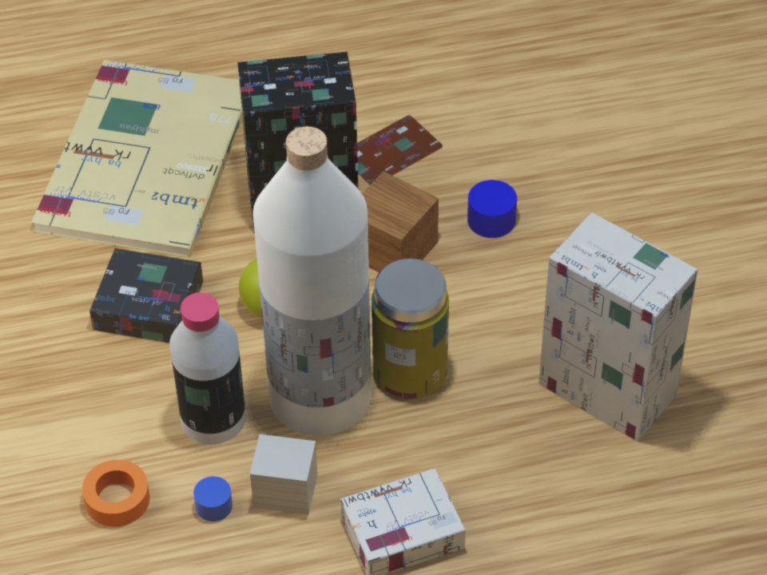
The jar at (410, 328) is at a depth of 1.7 m.
For the cylinder at (491, 208) versus the bottle at (314, 290), closer to the camera is the bottle.
The distance from the camera to the point at (400, 152) comes out to 1.9 m.
The picture puts the point at (356, 342) at a depth of 1.6 m.
Seen from the camera, the box at (615, 325) lies at a depth of 1.6 m.
In camera coordinates, the point at (110, 92) has a depth of 2.0 m.
A straight line from the bottle at (314, 290) to the cylinder at (491, 208) would be 0.3 m long.
